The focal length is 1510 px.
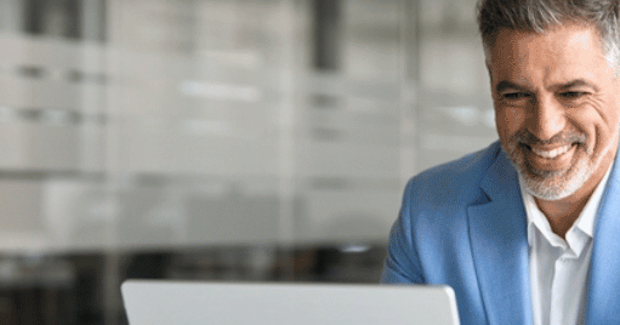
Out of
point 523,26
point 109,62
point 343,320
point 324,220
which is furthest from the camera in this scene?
point 324,220

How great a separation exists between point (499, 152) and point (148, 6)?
2878 mm

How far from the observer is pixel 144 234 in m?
4.87

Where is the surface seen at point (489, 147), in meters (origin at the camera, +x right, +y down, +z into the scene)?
(0.27, -0.02, 2.25)

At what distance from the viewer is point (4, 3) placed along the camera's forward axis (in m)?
4.43

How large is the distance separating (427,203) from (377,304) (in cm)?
82

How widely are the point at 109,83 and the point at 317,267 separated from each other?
4.04ft

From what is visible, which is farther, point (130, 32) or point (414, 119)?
point (414, 119)

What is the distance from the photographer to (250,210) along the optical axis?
5.26m

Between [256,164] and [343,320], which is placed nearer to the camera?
[343,320]

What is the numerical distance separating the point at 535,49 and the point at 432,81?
14.4 feet

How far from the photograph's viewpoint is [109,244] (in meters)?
4.75

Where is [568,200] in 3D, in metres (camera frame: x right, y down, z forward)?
(0.36, 0.05, 2.08)

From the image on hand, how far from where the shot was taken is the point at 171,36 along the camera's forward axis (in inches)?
196

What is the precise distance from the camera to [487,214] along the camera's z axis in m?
2.10

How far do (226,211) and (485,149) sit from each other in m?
2.96

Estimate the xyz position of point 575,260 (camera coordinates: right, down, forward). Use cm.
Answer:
(37, 13, 206)

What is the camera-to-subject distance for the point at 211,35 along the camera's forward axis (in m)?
5.13

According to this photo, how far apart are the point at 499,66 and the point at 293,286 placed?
2.15 ft

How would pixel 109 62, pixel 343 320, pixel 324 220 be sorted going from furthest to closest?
pixel 324 220
pixel 109 62
pixel 343 320

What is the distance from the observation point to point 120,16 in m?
4.82

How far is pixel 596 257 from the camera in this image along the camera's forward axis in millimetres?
1976

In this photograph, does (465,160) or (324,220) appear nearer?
(465,160)
